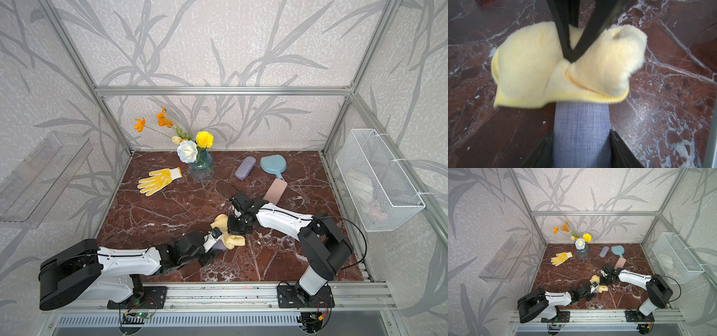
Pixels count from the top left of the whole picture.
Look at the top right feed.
The left/right gap between the gripper fingers and the fluffy yellow cloth @ (x=564, y=65) measures 1.8 centimeters to the left.
Counting only the direction the gripper points, the fluffy yellow cloth @ (x=564, y=65) is ahead of the jaw tips by 3.2 centimeters.
To face the blue-grey fabric eyeglass case @ (x=580, y=127) head-on, the hand should translate 0.1 centimeters to the left and 1.5 centimeters up.
To line the gripper up with the fluffy yellow cloth @ (x=564, y=65) in its own frame, it must move 6.0 centimeters up.
The distance between the camera and the blue-grey fabric eyeglass case @ (x=580, y=127) comes out to 8.6 centimeters.
